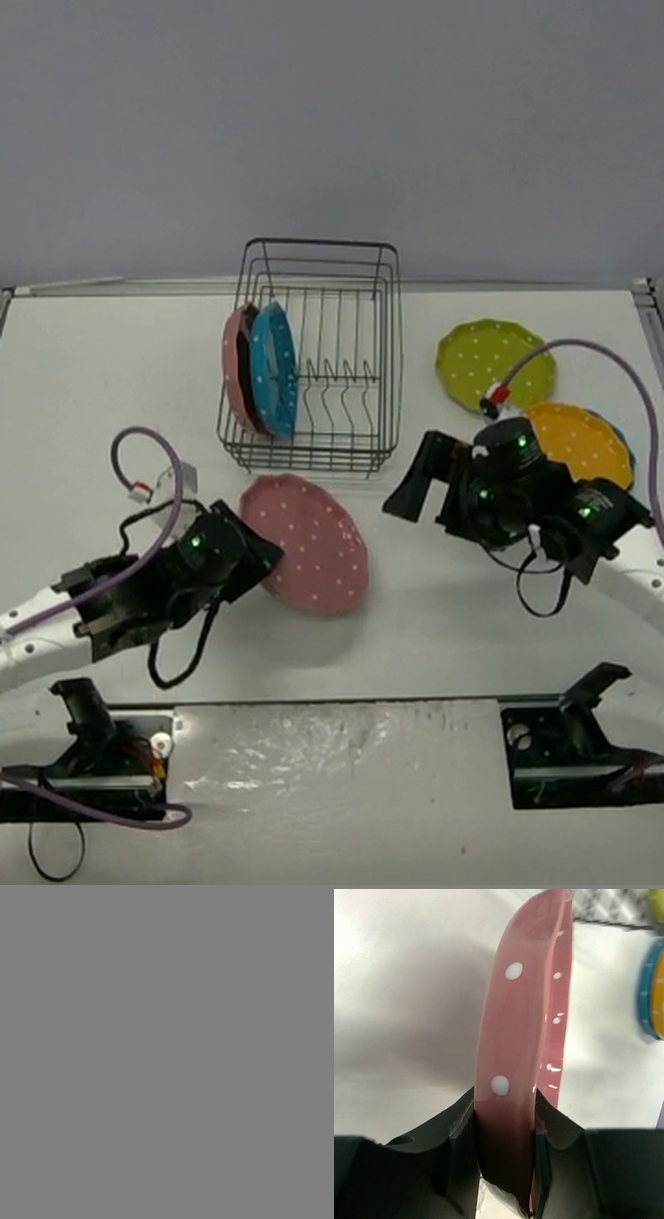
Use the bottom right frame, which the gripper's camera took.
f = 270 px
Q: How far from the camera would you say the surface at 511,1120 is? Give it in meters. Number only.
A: 0.096
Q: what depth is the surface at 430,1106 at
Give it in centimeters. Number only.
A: 26.7
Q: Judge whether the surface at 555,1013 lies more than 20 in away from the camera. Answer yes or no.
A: no
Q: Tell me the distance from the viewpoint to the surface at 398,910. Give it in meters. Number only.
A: 0.217
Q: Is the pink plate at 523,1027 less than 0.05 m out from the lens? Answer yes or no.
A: no
